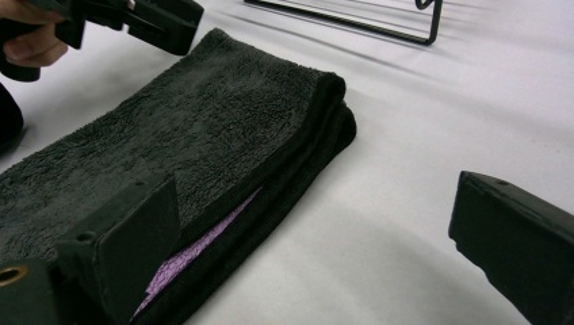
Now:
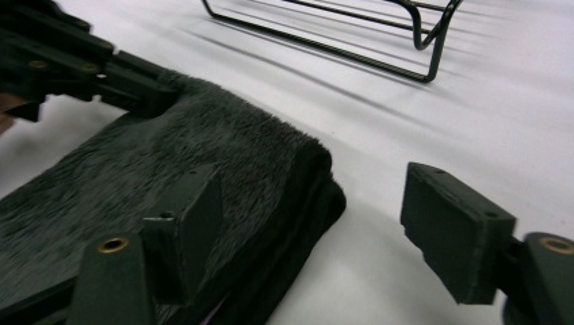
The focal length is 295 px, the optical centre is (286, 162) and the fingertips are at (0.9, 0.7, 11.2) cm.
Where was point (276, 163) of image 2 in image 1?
[301, 96]
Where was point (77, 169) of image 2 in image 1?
[135, 110]
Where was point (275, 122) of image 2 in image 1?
[301, 67]
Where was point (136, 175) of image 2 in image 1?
[185, 111]
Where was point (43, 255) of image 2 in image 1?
[111, 169]
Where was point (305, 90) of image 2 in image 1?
[324, 53]
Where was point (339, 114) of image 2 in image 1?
[352, 70]
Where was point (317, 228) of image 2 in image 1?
[334, 139]
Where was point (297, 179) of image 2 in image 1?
[317, 105]
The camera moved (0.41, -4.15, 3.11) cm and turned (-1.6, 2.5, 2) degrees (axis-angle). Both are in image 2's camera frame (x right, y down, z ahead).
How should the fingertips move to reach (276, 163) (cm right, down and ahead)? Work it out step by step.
Match in image 1: (301, 96)
Lens distortion: small
Without the rotation = (301, 96) rotated by (1.6, -2.5, -2) degrees = (286, 87)
Parallax in y = 87 - 163 = -76 px
Pixels from centre = 87 - 162 = -75 px
Depth = (focal length * move down - pixels from centre * move ahead) / parallax = (295 * (-4.15) - (-75) * 3.11) / (-76) = (-1224.25 - (-233.25)) / (-76) = -991 / (-76) = 13.0 cm
Right of the camera = (x - centre x) * depth / focal length = (276 - 286) * 13.0 / 295 = -0.4 cm
Down from the camera = (y - centre y) * depth / focal length = (163 - 162) * 13.0 / 295 = 0.0 cm
From the fingertips = (right, down, depth) - fingertips = (-0.4, 0.0, 13.0) - (0.9, 0.7, 11.2) = (-1.3, -0.7, 1.8) cm
Would the fingertips close on that exact spot? no
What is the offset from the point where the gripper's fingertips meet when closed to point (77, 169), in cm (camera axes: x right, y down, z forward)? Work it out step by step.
Match in image 1: (135, 110)
Lens distortion: small
Without the rotation = (135, 110) rotated by (1.6, -2.5, -2) degrees = (116, 106)
Parallax in y = 106 - 169 = -63 px
Pixels from centre = 106 - 162 = -56 px
Depth = (focal length * move down - pixels from centre * move ahead) / parallax = (295 * (-4.15) - (-56) * 3.11) / (-63) = (-1224.25 - (-174.16)) / (-63) = -1050.09 / (-63) = 16.7 cm
Right of the camera = (x - centre x) * depth / focal length = (77 - 286) * 16.7 / 295 = -11.8 cm
Down from the camera = (y - centre y) * depth / focal length = (169 - 162) * 16.7 / 295 = 0.4 cm
From the fingertips = (right, down, depth) - fingertips = (-11.8, 0.4, 16.7) - (0.9, 0.7, 11.2) = (-12.7, -0.3, 5.5) cm
Would the fingertips close on that exact spot? no
